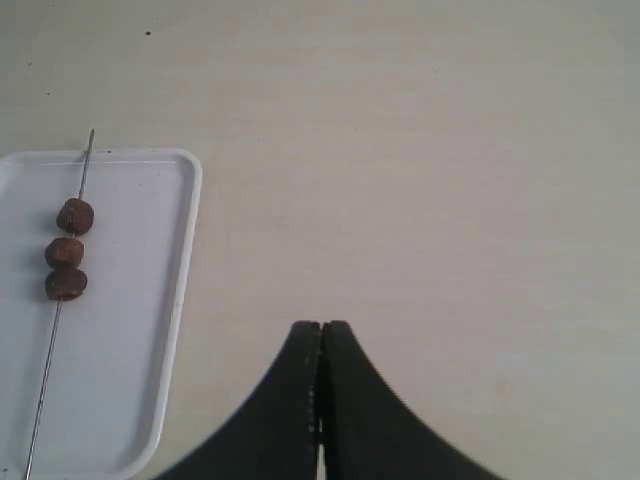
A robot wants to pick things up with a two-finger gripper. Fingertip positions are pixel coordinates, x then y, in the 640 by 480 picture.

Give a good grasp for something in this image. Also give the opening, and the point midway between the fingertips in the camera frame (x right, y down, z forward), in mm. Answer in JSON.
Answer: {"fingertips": [[50, 214], [112, 230]], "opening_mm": 56, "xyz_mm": [-192, 1, 401]}

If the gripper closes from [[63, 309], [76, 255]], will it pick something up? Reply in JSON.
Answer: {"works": false, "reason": "finger_hits_object"}

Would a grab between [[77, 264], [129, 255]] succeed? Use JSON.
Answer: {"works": false, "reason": "finger_hits_object"}

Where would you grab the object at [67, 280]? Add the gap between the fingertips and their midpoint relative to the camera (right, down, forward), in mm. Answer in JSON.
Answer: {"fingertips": [[39, 280], [103, 268]], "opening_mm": 47, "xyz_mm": [-187, 40, 376]}

